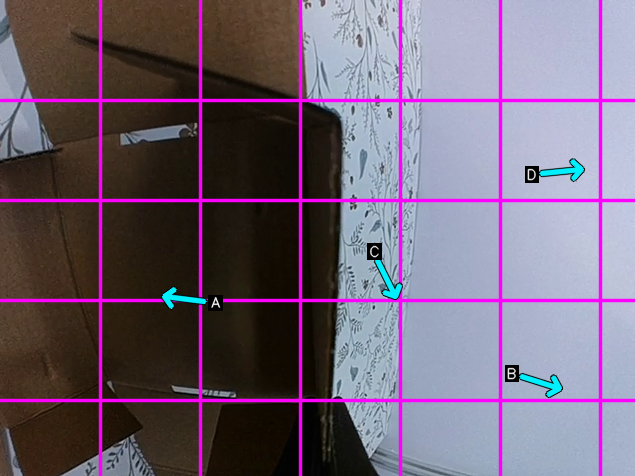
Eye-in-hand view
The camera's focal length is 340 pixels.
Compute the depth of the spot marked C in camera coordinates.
50.0 cm.
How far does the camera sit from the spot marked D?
38.5 cm.
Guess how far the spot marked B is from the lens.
42.9 cm.
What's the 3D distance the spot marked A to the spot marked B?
60.3 cm.
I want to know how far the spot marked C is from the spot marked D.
34.8 cm.
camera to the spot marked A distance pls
12.0 cm.
